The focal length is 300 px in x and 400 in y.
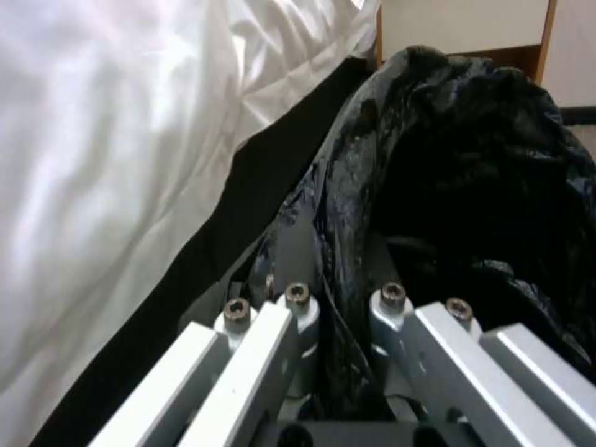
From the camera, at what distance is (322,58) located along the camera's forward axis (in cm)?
54.2

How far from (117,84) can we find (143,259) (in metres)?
0.099

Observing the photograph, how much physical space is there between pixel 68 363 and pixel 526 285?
0.302 meters

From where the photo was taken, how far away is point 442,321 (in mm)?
82

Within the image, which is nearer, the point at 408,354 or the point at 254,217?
the point at 408,354

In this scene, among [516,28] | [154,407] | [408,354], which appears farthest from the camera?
[516,28]

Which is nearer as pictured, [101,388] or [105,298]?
[105,298]

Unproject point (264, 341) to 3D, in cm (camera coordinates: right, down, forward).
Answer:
(-0.9, 2.4, 8.1)

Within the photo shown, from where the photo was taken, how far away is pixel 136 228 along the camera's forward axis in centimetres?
22.3

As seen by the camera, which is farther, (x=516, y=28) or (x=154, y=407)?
(x=516, y=28)

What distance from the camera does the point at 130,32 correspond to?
0.670 ft

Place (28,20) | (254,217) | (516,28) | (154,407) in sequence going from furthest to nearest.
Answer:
(516,28) > (254,217) > (28,20) > (154,407)

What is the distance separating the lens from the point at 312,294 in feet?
0.333

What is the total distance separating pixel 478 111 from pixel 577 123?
1.208 m

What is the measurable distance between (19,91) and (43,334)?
0.104 meters

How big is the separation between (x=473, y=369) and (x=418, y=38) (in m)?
0.870

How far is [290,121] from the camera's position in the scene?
1.951 feet

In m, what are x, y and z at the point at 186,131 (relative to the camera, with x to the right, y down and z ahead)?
(-0.094, -0.058, 0.254)

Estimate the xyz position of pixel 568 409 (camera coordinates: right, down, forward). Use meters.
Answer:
(0.059, 0.030, 0.065)

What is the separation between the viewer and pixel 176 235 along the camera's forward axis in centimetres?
27.2

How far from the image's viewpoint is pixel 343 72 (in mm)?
887

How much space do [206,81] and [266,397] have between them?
0.250 m

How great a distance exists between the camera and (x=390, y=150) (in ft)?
0.468
